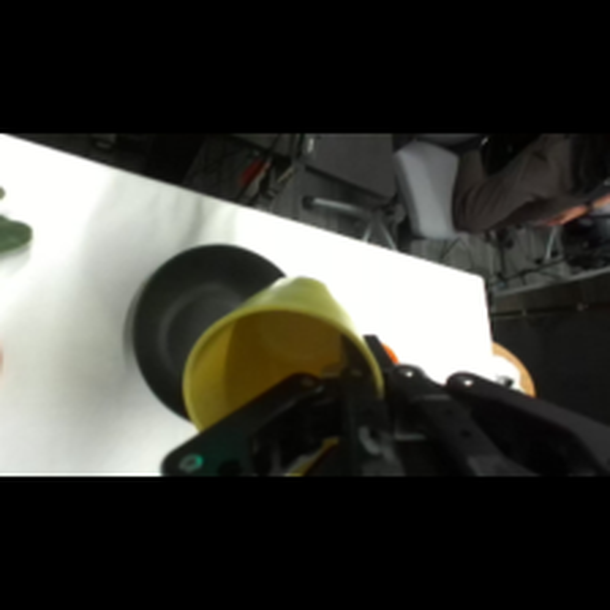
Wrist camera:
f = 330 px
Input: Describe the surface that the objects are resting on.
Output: The objects are resting on a plain white tabletop.
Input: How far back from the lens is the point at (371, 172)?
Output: around 18.9 in
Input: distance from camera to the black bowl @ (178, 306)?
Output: around 13.3 in
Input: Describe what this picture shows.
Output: A black robotic gripper is at a yellow cup beside a round black dish on a white table, with a seated person and a chair in the dark background.
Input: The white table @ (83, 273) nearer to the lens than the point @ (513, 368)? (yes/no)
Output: yes
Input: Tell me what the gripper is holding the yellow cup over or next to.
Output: a round black bowl
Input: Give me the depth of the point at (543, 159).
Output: around 39.6 in
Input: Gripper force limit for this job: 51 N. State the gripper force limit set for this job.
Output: 51 N
